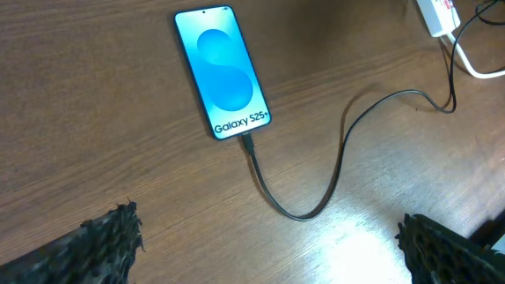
the phone max extent ... 15.9 cm
width across the phone ... 7.4 cm
the phone observed depth ... 34.3 cm
